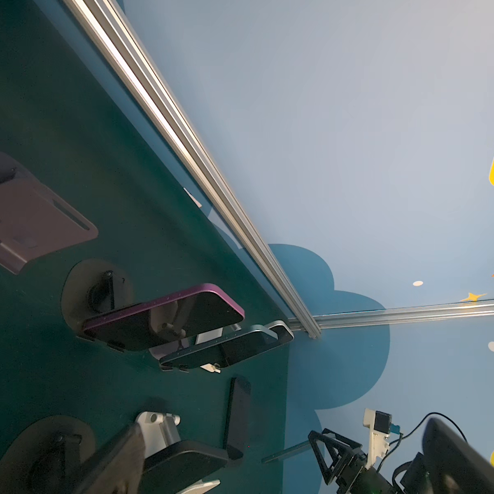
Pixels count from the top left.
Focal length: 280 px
Input: Would moving the gripper 8.1 centimetres in its pointing direction leave it still before the empty purple stand seen at (14,222)? Write 1 for yes and 0 for no.
Output: 1
Input: Is the empty purple stand seen at (14,222) located at the right of the gripper, in this picture? Write 1 for yes and 0 for no.
Output: 0
Input: In the tool frame, what's the up-or-down component of the offset to the empty purple stand seen at (14,222) from the tool axis? Round it. Don't use digits.
Output: up: three centimetres
